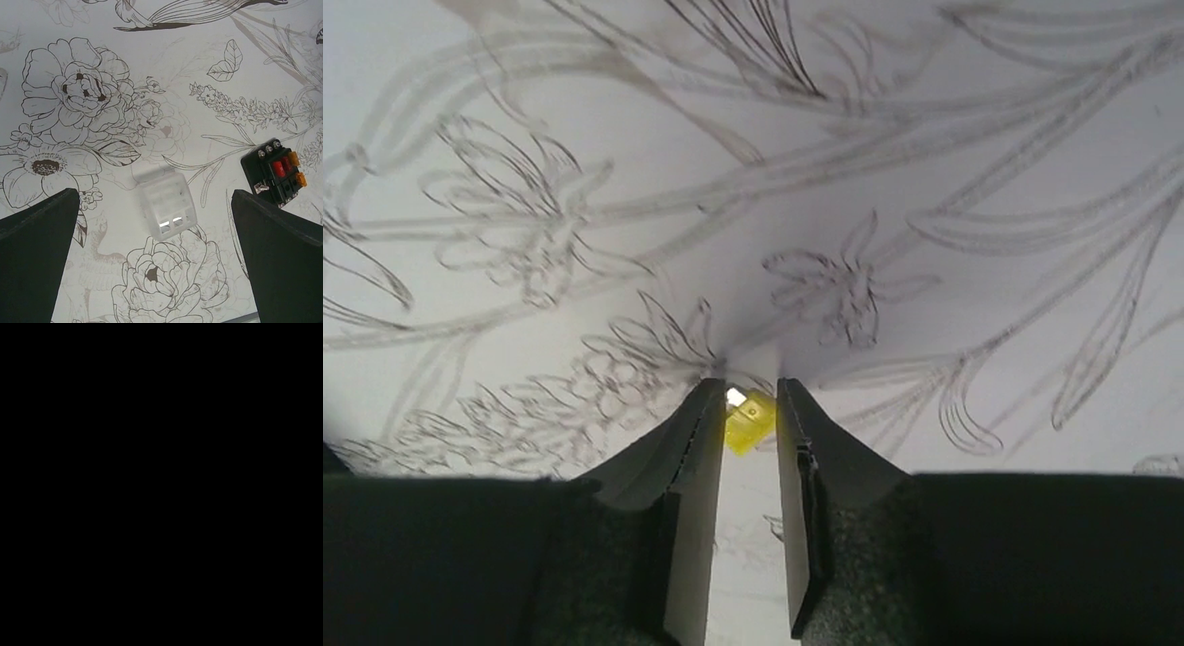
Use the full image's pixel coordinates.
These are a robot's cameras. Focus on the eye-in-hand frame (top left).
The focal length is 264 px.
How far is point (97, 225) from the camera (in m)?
0.26
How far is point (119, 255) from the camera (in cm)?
26.2
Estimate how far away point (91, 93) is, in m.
0.26
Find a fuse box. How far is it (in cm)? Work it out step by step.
Pixel: (275, 176)
Edge pixels: (259, 145), (289, 200)
Size in the image = √((289 − 259)² + (200 − 145)²) = 63 px
Real size ≈ 8.2 cm
Depth = focal length × real size ÷ size in the image = 264 × 8.2 ÷ 63 = 34.4 cm
